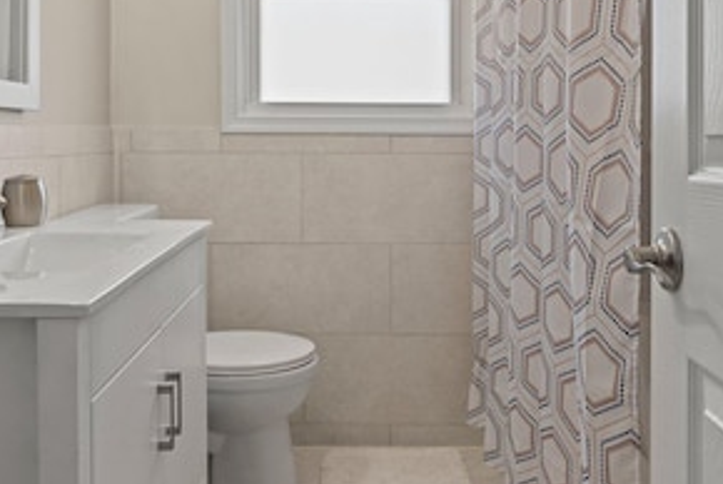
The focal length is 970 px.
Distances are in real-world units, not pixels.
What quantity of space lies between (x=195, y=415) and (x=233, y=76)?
137cm

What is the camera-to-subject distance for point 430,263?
10.9 feet

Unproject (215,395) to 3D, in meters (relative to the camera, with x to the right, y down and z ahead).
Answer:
(-0.38, 0.40, 2.62)

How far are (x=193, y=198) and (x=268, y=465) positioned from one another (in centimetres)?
96

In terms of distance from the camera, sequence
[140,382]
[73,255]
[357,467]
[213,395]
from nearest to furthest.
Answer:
[140,382] → [73,255] → [213,395] → [357,467]

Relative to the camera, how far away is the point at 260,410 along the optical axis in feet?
8.74

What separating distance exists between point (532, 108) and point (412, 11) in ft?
3.48

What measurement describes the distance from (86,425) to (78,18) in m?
1.87

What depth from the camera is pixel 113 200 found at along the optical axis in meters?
3.27

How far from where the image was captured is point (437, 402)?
3.37 metres

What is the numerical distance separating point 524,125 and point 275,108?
1086mm

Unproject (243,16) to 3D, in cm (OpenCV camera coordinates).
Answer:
(-40, -77, 325)

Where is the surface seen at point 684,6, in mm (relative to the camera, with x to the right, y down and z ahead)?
(337, -246, 990)

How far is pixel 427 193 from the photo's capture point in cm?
330

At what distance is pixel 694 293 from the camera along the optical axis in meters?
0.99

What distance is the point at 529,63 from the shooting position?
2387 millimetres

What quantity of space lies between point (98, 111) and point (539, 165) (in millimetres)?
1505

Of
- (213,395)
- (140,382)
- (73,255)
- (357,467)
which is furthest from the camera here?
(357,467)

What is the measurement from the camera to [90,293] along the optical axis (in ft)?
4.38

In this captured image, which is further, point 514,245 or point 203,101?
point 203,101

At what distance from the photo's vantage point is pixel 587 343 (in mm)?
1898

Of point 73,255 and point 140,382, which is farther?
point 73,255
